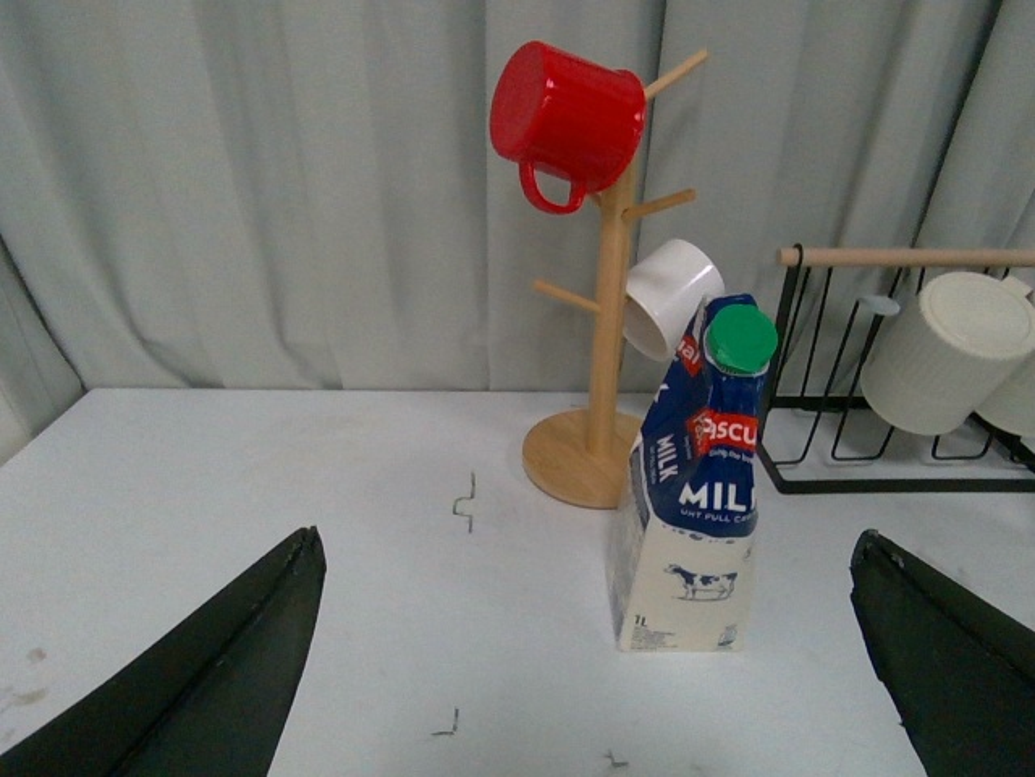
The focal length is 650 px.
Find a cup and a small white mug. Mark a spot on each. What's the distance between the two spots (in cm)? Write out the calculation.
Cup: pixel (566, 117), depth ~ 35.1 cm
Small white mug: pixel (940, 360), depth ~ 42.2 cm
Difference in the image plane ~ 28.3 cm
Depth difference = 42.2 - 35.1 = 7.1 cm
Distance = sqrt(difference in the image plane**2 + depth difference**2) = sqrt(28.3**2 + 7.1**2) = 29.2 cm
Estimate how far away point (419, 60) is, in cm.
45.3
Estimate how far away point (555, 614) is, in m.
0.41
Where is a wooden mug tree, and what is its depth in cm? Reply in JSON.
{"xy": [576, 449], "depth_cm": 53.1}
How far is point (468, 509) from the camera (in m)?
0.49
